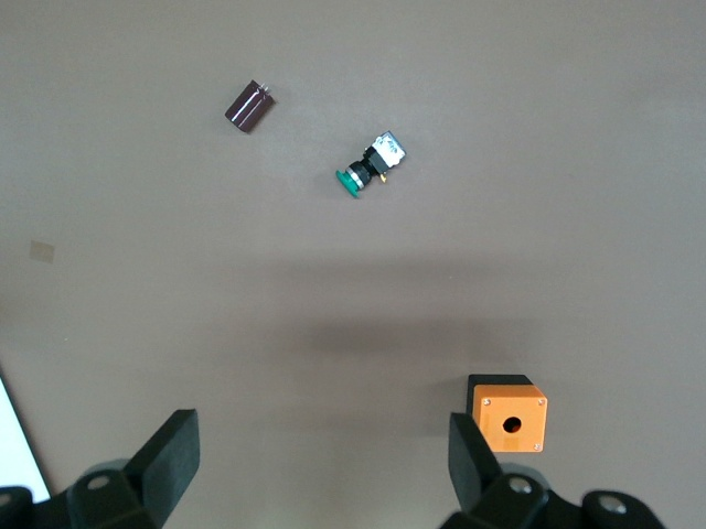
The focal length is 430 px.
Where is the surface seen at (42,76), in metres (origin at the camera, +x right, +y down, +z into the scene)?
(-0.364, -0.221, 0.492)

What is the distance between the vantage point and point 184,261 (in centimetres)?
53.1

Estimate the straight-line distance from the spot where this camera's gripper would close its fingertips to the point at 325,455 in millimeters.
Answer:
460

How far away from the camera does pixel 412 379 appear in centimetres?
55.6

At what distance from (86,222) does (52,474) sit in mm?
363

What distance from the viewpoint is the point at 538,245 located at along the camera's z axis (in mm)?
520

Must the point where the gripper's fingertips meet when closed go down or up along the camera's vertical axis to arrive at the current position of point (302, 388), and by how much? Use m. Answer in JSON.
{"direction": "down", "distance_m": 0.101}

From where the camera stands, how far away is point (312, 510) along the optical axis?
59.4 cm

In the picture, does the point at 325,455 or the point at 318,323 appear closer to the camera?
the point at 318,323

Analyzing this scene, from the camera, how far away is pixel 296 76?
1.599 feet

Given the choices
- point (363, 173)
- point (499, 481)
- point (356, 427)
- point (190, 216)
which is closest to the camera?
point (499, 481)

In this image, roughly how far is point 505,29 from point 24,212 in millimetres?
612

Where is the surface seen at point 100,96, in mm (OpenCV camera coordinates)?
(-298, -199, 494)

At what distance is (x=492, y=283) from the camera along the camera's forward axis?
0.530m

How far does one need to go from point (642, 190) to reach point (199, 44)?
54.7cm

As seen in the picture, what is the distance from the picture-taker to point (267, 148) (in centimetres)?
50.3

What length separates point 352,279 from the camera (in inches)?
20.95

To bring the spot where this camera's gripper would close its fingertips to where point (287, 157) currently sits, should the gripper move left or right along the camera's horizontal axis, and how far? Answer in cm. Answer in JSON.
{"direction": "left", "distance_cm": 7.0}

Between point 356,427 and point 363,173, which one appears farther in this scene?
point 356,427

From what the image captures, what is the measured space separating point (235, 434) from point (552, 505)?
54.4 centimetres

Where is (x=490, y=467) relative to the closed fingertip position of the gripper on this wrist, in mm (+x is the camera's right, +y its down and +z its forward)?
(47, -5, -49)

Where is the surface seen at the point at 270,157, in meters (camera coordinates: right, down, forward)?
(-0.101, -0.129, 0.505)

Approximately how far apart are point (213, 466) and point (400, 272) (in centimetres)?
37.2

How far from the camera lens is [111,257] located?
0.531m

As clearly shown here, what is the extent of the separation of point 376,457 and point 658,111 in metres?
0.552

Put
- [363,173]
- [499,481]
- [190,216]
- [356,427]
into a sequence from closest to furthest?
[499,481], [363,173], [190,216], [356,427]

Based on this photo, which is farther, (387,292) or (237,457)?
(237,457)
